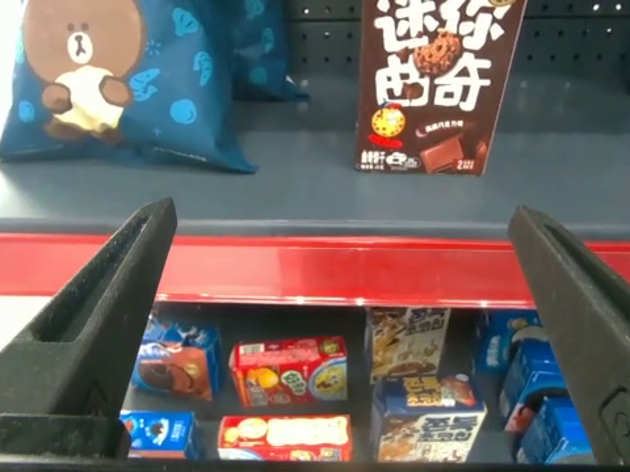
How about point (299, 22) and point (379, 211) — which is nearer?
point (379, 211)

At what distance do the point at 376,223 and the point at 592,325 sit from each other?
0.556ft

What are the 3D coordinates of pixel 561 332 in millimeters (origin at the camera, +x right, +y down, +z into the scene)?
(58, 23, 102)

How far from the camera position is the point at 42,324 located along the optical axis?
0.08 meters

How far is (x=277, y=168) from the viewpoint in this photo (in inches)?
12.14

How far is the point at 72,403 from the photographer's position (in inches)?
2.72

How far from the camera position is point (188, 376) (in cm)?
56.9

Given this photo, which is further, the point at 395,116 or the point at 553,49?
the point at 553,49

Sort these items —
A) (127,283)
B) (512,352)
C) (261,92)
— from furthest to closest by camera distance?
(512,352)
(261,92)
(127,283)

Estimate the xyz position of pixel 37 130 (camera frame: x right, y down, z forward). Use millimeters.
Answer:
(-186, -71, 285)

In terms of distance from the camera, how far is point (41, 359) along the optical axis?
0.07 metres

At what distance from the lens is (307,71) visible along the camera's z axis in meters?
0.47

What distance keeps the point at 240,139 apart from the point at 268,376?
329 millimetres

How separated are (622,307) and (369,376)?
0.54 meters

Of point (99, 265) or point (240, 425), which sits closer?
point (99, 265)

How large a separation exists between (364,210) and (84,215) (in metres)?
0.17

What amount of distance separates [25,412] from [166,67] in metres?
0.24

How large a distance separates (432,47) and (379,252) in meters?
0.12

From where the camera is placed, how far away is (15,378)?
67 millimetres

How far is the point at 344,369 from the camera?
551 millimetres

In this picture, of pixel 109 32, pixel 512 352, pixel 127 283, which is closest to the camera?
pixel 127 283

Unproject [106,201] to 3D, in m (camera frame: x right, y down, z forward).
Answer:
(-0.134, -0.022, 0.276)

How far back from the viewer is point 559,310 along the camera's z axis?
103 mm
